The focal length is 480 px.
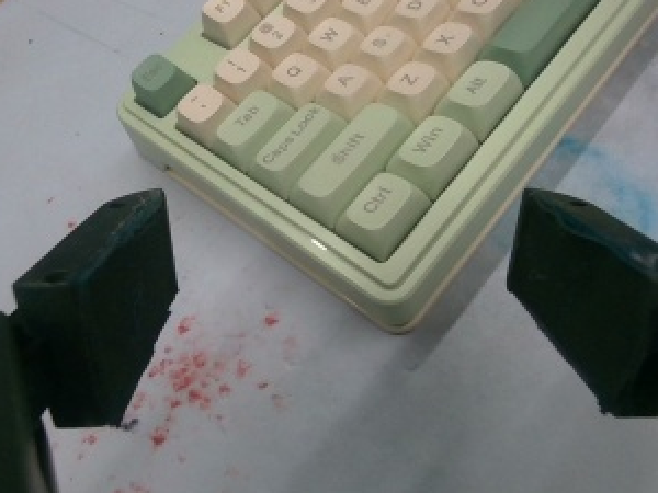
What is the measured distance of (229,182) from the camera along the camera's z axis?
0.510 ft

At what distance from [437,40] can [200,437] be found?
14.3 centimetres

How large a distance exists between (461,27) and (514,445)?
0.123 m

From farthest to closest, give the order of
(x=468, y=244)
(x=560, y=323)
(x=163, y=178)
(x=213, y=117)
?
(x=163, y=178) > (x=213, y=117) > (x=468, y=244) > (x=560, y=323)

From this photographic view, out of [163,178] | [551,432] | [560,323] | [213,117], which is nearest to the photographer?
[560,323]

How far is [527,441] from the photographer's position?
119 millimetres

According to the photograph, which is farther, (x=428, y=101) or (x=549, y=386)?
(x=428, y=101)

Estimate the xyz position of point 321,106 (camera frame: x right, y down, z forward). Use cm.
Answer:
(-0.3, -4.4, 15.1)

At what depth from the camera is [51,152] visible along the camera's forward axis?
23.3 cm

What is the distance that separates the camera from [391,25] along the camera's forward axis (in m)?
0.162

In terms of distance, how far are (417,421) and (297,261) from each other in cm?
6.0

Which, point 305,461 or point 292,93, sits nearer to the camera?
point 305,461

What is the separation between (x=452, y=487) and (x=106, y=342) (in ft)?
0.299

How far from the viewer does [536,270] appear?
0.318 feet

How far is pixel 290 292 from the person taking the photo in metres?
0.158

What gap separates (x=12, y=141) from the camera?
0.248m

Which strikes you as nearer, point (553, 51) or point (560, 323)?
point (560, 323)

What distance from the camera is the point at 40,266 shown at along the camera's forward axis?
0.075 metres

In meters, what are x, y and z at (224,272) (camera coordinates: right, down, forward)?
(-0.037, 0.009, 0.169)

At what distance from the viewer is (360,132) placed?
14.2 centimetres

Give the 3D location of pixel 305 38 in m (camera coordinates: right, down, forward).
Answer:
(-0.008, -0.075, 0.171)

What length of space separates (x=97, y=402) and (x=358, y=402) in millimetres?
78

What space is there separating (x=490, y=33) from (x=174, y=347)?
0.476 feet
